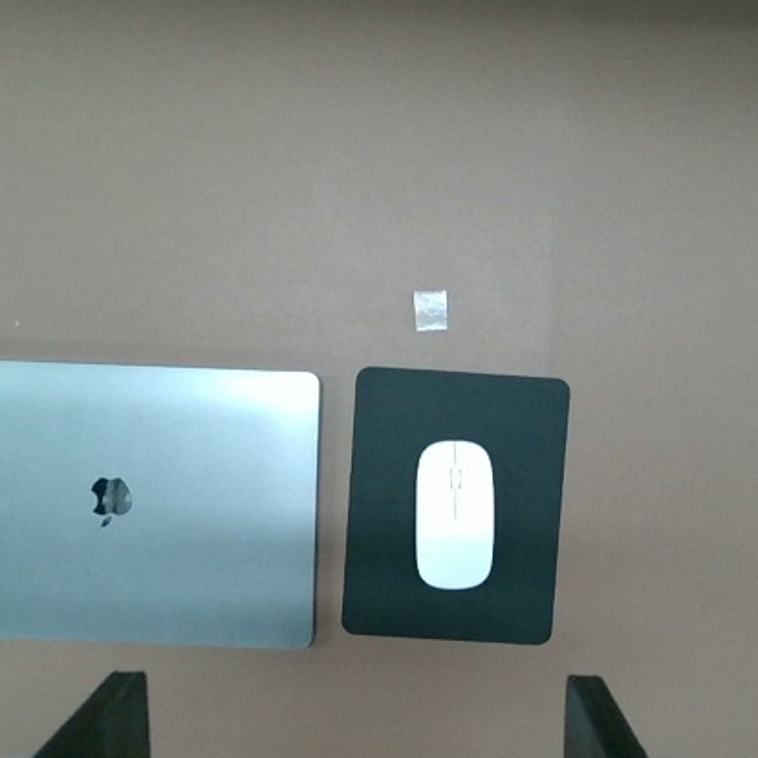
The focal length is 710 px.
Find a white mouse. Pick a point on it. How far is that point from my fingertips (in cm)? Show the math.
Where the fingertips would meet: at (358, 691), depth: about 16.4 cm
White mouse: at (456, 484), depth: about 53.2 cm
Forward = object depth - fingertip depth = 53.2 - 16.4 = 36.8 cm
Right of the fingertips: about 5.0 cm
Down from the fingertips: about -1.7 cm
Straight-line distance = sqrt(forward^2 + right^2 + down^2) = sqrt(36.8^2 + 5.0^2 + (-1.7)^2) = 37.2 cm
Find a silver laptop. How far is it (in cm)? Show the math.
Pixel: (97, 502)
Opposite edges: (110, 639), (120, 367)
Span in pixels = sqrt((120 - 110)^2 + (639 - 367)^2) = 272 px
True span: about 20.5 cm
Depth = focal length * true span / span in pixels = 710 * 20.5 / 272 = 53.5 cm
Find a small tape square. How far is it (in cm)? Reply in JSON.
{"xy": [431, 315], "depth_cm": 53.3}
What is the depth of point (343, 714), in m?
0.55
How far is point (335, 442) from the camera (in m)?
0.54
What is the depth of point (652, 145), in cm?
52.9
